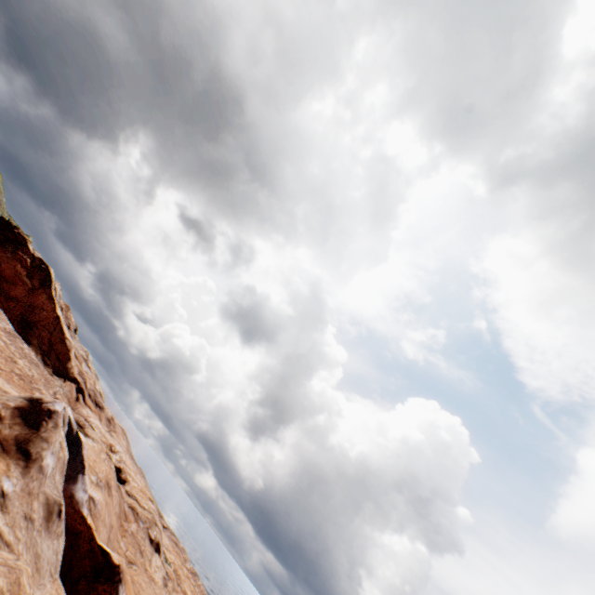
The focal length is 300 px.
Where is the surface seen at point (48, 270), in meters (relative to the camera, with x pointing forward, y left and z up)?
(43.94, 36.73, 4.05)

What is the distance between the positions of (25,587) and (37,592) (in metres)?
4.49

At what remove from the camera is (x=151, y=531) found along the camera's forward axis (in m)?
32.9

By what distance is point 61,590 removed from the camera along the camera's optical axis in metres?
16.4

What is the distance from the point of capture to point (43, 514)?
16.8 m

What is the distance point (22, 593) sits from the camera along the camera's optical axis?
1123 centimetres

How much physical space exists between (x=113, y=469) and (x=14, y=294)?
28295mm

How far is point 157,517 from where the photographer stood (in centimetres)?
3666

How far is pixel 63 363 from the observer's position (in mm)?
43750

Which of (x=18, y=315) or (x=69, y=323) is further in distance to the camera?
(x=69, y=323)

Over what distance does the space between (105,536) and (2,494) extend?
14884mm

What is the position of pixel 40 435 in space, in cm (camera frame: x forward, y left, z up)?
(1831, 1582, -850)

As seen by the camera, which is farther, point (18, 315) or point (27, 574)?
point (18, 315)

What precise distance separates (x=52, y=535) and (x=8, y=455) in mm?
5445

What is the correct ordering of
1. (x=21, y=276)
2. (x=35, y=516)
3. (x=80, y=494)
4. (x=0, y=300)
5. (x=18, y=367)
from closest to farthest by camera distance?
(x=35, y=516) → (x=80, y=494) → (x=18, y=367) → (x=0, y=300) → (x=21, y=276)

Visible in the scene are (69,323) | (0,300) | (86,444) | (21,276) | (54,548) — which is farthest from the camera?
(69,323)

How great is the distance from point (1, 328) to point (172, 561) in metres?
43.4

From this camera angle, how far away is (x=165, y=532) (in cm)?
5181

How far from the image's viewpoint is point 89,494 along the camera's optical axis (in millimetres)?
23859

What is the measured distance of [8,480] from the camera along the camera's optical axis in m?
15.1

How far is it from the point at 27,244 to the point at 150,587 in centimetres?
4628

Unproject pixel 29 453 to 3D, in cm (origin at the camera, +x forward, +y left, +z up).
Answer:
(1719, 1550, -900)

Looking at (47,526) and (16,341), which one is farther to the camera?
(16,341)
